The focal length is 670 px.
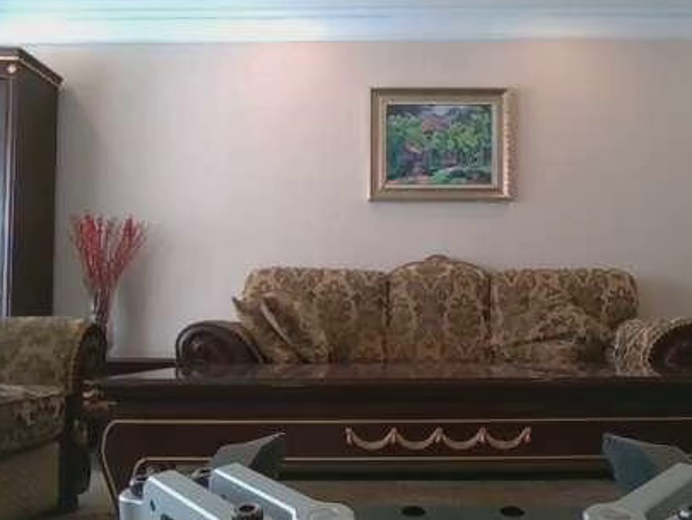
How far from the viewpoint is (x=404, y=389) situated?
63.35 inches

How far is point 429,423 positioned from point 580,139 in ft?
8.676

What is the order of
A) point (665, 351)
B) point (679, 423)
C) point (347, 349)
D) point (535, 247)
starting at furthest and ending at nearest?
point (535, 247) > point (347, 349) > point (665, 351) > point (679, 423)

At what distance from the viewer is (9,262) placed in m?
3.557

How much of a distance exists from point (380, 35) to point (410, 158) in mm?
747

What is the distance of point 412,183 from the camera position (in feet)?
12.484

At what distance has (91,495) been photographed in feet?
8.444

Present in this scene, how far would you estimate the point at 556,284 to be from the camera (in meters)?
3.341

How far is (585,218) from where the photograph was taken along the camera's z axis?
3.687m

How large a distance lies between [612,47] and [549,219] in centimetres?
108.1

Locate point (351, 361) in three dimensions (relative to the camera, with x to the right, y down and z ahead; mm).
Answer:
(28, 506, 3316)

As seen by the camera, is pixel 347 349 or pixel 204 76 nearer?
pixel 347 349

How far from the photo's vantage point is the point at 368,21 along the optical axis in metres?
3.931

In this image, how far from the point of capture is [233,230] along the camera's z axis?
12.738 ft

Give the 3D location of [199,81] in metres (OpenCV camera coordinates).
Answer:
(-0.836, -1.024, 4.001)

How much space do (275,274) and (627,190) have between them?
2.019m

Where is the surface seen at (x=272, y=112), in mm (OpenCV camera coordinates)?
(-413, -843, 3937)

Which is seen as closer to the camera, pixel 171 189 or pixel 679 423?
pixel 679 423

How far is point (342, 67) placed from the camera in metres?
3.927

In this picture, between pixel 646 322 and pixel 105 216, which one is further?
pixel 105 216

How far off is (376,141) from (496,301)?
1161 millimetres

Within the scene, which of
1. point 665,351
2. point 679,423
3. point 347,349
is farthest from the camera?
point 347,349

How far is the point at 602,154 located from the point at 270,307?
2.092 metres
